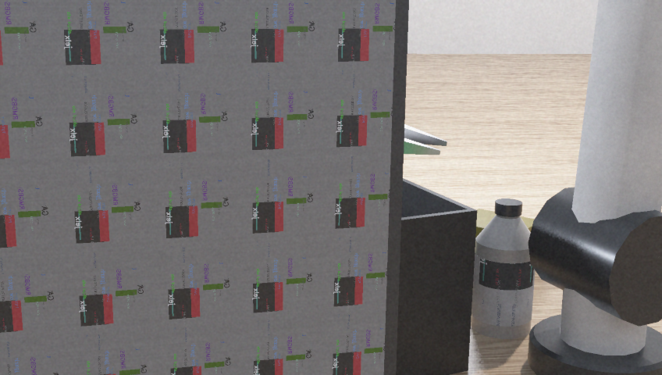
distance from camera to the bottle at <503, 275>?
=> 983 millimeters
Please tell me the depth of the spot at pixel <136, 257> as seen from the camera.
=> 567 millimeters
is the spot at pixel <422, 149> more distant from the lens than the spot at pixel <634, 148>
Reply YES or NO.
=> YES
i need the depth for the spot at pixel <600, 217>
=> 855 millimeters
